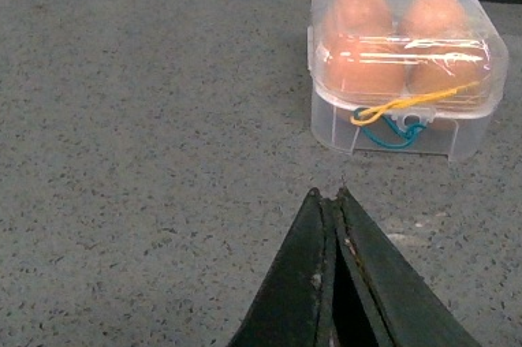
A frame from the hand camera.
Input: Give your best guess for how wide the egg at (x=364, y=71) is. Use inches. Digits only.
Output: 1.6
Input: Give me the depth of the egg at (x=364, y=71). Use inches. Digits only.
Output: 10.7
